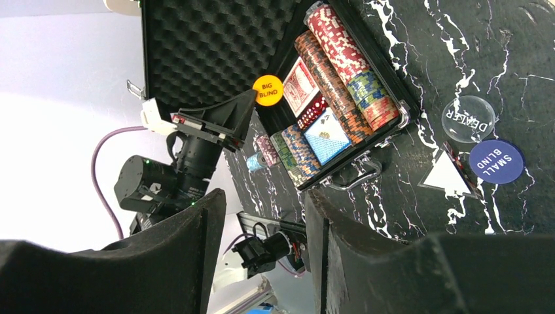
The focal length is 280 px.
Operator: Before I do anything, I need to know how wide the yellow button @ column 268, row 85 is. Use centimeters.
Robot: around 3.9 cm
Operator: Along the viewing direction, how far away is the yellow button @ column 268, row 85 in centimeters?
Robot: around 43.9 cm
